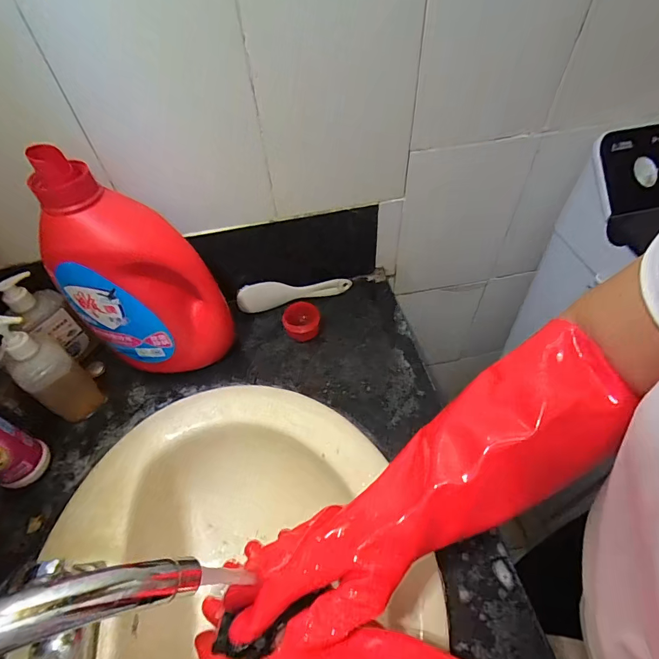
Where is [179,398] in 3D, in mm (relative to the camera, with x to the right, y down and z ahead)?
(-222, 102, 579)

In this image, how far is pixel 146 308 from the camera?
49.2cm

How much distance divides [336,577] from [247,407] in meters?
0.29

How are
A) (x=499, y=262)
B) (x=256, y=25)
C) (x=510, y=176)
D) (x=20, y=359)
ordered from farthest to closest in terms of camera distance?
(x=499, y=262) → (x=510, y=176) → (x=20, y=359) → (x=256, y=25)

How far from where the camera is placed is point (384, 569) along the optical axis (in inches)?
11.26

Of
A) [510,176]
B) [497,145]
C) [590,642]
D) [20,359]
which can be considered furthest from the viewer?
[510,176]

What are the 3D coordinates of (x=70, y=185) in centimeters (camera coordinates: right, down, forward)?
(-26.5, -14.8, 40.1)

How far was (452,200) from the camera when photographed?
2.147ft

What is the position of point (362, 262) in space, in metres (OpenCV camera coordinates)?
(0.059, -0.119, 0.702)

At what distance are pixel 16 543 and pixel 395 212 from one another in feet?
2.23

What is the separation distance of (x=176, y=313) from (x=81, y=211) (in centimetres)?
15.7

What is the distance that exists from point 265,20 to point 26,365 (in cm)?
48.6

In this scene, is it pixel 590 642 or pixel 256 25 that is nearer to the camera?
pixel 590 642

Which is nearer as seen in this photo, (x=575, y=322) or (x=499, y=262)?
(x=575, y=322)

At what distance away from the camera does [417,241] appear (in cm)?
72.1

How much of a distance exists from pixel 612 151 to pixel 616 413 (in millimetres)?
476

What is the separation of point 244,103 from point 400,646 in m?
0.56

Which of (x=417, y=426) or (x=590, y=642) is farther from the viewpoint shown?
(x=417, y=426)

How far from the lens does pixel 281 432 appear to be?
532 millimetres

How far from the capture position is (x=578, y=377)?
29.6cm

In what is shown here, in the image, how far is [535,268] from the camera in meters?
0.82

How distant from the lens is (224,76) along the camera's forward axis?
456 millimetres

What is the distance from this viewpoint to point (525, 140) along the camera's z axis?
0.59 m
